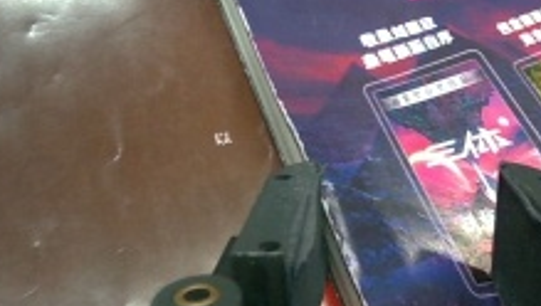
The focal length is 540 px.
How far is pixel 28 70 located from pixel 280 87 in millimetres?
55

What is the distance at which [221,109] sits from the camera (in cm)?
13.0

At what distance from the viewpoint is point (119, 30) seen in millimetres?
139

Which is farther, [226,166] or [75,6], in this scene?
[75,6]

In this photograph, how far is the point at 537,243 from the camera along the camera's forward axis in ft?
0.235

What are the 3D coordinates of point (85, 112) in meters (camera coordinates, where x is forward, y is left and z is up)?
(0.124, 0.039, 0.009)

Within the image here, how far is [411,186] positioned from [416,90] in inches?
1.23

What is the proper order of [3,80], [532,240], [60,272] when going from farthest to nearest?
[3,80]
[60,272]
[532,240]

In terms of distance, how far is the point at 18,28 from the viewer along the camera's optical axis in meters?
0.135

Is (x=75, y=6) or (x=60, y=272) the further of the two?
(x=75, y=6)

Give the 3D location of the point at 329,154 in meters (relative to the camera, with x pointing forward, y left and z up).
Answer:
(0.103, -0.012, 0.000)

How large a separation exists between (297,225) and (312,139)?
33mm

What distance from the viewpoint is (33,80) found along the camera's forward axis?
127 mm

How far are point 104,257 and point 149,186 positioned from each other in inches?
0.67

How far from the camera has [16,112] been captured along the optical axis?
0.121 m

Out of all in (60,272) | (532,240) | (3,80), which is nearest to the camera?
(532,240)

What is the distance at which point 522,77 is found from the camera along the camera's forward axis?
134mm

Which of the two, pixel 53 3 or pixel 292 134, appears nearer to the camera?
pixel 292 134

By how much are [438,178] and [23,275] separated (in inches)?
3.05

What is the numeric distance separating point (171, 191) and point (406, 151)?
0.160 ft

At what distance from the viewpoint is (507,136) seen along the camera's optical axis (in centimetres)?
11.6

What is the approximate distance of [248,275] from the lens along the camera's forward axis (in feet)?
0.222

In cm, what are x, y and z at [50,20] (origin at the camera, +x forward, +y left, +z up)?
(13.8, 5.1, 3.1)
